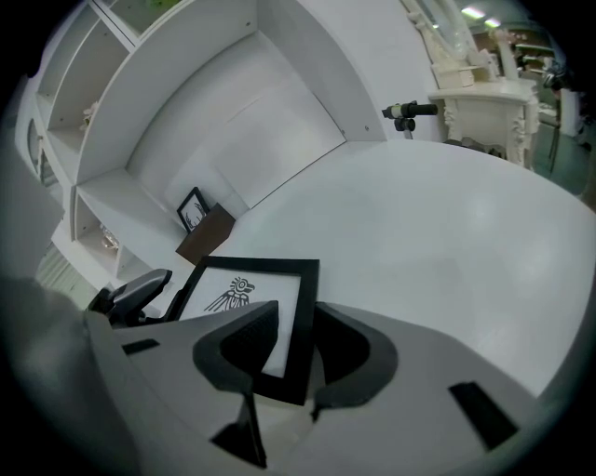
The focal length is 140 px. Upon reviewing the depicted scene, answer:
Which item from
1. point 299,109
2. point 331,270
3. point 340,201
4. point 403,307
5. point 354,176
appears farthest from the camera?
point 299,109

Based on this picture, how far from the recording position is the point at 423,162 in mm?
147

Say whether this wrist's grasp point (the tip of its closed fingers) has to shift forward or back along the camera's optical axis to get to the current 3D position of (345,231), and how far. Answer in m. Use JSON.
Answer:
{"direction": "forward", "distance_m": 0.050}

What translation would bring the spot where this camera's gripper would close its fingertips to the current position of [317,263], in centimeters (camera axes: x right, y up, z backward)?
(2.4, 2.6, -2.8)

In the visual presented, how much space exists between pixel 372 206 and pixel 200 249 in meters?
0.504

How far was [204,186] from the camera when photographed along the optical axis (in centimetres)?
44.4

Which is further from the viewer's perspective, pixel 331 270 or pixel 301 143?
pixel 301 143

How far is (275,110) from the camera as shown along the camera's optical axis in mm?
354

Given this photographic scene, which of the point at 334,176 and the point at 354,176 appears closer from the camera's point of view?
the point at 354,176

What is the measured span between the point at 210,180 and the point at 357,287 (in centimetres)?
54.8

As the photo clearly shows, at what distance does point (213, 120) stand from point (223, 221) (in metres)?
0.343

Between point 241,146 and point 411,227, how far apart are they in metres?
0.494

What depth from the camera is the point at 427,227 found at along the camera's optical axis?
98 mm

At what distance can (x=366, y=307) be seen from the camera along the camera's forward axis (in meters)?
0.092

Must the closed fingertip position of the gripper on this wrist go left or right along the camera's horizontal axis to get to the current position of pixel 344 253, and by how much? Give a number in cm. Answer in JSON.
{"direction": "right", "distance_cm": 5.2}

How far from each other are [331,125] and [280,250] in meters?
0.436

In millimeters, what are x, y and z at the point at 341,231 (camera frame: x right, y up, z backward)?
(49, 5, -160)

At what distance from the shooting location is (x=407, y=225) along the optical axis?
0.368 ft

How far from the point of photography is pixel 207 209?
44.1 cm

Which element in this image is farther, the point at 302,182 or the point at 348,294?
the point at 302,182

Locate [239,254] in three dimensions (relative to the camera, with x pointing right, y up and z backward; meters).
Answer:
(-0.126, -0.041, -0.285)

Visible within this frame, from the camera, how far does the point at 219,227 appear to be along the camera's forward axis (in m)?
0.407

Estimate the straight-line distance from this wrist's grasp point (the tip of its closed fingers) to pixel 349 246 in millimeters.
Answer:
78

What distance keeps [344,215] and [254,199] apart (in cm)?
37.2

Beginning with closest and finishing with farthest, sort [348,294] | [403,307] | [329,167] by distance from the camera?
1. [403,307]
2. [348,294]
3. [329,167]

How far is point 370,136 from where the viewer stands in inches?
11.39

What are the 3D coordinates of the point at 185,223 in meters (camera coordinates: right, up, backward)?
(-0.451, 0.047, -0.472)
